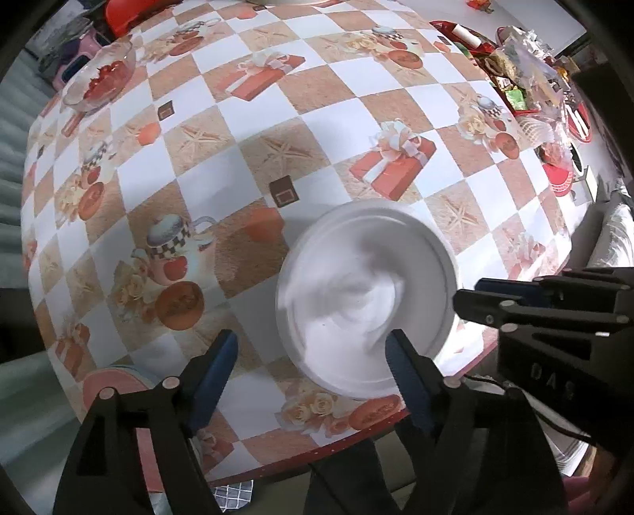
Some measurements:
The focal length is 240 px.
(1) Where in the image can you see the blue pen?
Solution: I can't see the blue pen here.
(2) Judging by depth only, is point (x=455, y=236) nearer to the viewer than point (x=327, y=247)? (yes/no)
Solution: no
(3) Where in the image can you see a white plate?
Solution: (x=365, y=293)
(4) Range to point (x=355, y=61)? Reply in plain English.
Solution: Estimated at 20.3 centimetres.
